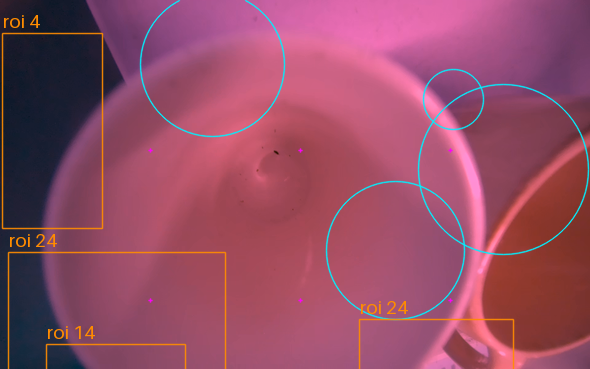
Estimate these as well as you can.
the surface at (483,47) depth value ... 12.6 centimeters.
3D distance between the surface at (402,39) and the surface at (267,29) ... 7.8 centimeters.
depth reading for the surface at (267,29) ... 11.1 centimeters.
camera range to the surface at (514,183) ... 6.6 centimeters.
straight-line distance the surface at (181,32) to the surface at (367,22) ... 10.0 centimeters.
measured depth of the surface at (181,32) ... 10.8 centimeters.
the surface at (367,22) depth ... 11.5 centimeters.
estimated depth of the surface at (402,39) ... 12.0 centimeters.
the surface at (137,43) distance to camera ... 10.6 centimeters.
